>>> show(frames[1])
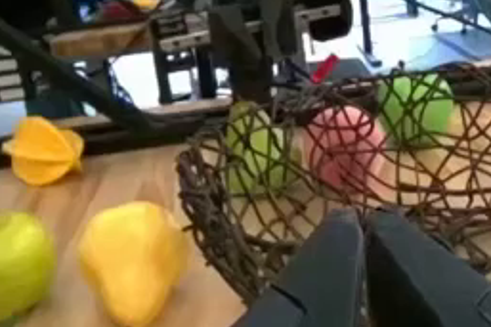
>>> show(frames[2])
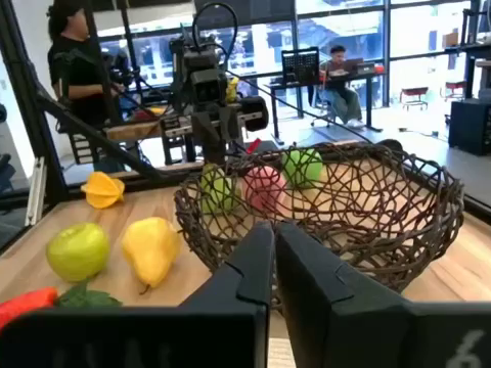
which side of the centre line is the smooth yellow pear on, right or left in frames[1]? Left
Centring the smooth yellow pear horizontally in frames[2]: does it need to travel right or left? Right
